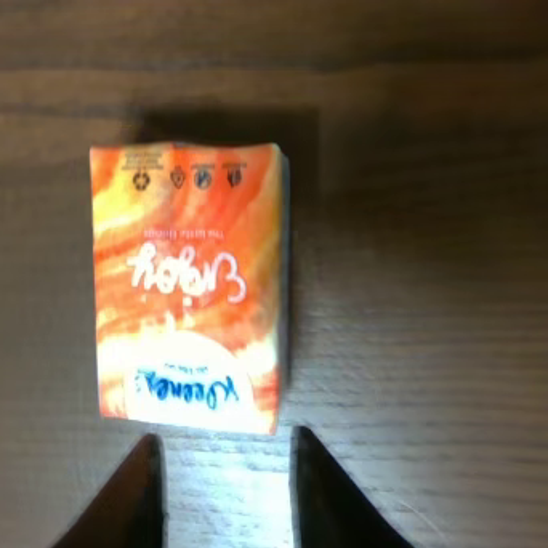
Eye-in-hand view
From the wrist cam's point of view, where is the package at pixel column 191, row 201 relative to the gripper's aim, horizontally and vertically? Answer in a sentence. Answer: Shift it 0.6 centimetres left and 3.6 centimetres up.
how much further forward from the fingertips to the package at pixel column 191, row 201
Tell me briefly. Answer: 5.5 centimetres along the approach axis.
